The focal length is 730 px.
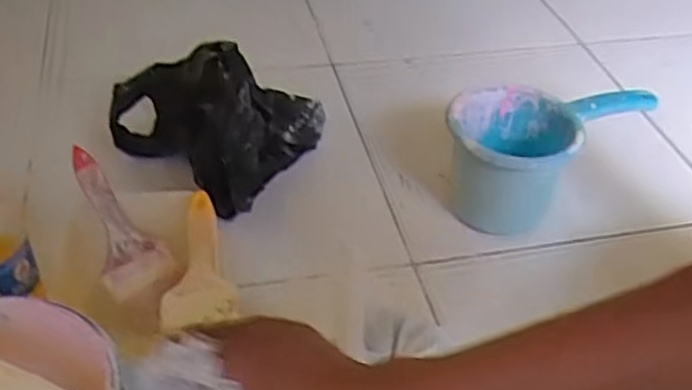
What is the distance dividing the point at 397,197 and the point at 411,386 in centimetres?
51.4

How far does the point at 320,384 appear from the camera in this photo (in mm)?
343

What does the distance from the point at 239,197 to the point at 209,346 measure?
379mm

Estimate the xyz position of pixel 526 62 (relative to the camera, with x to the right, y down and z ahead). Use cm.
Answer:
(27.6, -20.3, 111.2)

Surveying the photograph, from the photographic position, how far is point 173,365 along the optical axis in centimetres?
36.5

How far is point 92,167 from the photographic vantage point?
2.214 feet

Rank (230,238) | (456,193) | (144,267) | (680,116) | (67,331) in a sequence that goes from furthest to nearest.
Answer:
(680,116) > (456,193) > (230,238) > (144,267) > (67,331)

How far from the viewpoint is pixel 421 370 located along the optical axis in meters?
0.362

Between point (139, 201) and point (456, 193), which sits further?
point (456, 193)

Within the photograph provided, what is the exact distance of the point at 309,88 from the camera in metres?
0.954

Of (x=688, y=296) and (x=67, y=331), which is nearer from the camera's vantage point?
(x=688, y=296)

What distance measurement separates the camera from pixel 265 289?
747mm

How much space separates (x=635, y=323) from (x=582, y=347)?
0.026 m

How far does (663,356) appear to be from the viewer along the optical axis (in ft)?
1.078

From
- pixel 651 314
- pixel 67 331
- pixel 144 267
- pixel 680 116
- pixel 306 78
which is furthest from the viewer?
pixel 680 116

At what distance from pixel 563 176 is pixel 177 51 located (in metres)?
0.825

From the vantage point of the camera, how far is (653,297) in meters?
0.340

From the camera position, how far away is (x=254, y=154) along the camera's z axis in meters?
0.705

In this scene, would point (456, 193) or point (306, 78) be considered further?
point (306, 78)

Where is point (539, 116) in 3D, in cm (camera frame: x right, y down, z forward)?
(22.2, -8.9, 83.3)

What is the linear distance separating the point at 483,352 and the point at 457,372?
0.063 feet

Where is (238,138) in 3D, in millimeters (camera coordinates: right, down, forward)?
(-102, -53, 685)

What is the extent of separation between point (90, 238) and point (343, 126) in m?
0.368
